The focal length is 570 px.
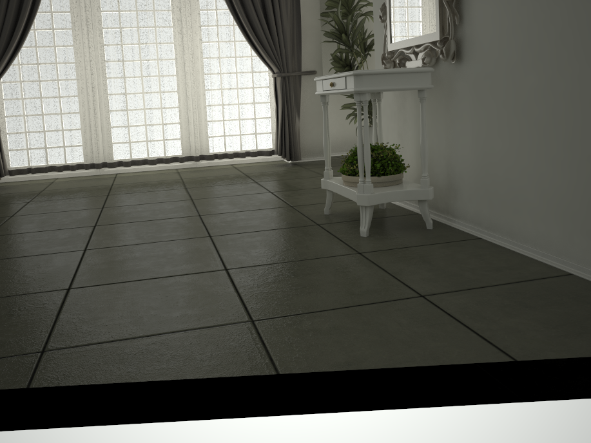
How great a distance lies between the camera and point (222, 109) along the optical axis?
578 centimetres

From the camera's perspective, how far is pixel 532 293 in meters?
1.94

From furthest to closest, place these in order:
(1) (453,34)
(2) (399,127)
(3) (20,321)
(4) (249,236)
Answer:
(2) (399,127), (4) (249,236), (1) (453,34), (3) (20,321)

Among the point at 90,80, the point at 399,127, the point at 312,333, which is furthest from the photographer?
the point at 90,80

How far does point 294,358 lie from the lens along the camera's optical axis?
5.14 ft

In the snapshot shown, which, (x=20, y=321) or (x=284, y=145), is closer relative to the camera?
(x=20, y=321)

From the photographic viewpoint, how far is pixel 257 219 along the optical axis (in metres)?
3.33

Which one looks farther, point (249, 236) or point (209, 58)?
point (209, 58)

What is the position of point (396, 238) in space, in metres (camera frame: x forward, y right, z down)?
(2.74, 0.48, 0.08)

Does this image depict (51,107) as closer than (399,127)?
No

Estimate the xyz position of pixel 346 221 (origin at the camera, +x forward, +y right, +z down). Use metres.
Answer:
(3.16, 0.28, 0.00)

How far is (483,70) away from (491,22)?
8.3 inches

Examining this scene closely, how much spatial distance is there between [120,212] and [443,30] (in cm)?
231

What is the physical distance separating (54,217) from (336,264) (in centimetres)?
220

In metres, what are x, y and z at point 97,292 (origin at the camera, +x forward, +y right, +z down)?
(2.18, -0.75, 0.27)

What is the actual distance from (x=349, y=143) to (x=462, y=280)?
15.1ft

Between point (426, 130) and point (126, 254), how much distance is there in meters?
1.57

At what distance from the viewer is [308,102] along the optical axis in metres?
6.05

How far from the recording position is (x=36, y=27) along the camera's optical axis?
517cm

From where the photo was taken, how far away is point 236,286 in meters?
2.16

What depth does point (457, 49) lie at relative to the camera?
270cm

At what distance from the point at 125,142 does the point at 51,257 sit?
3021 millimetres

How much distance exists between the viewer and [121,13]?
209 inches
